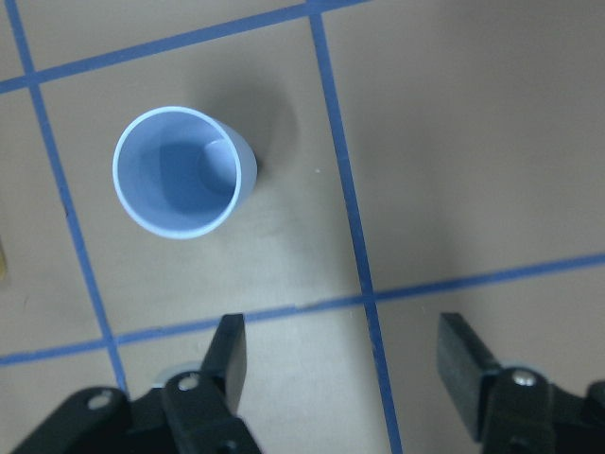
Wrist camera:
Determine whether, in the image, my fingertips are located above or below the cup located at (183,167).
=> below
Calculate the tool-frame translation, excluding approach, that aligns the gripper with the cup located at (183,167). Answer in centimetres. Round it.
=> left 11 centimetres, then up 4 centimetres
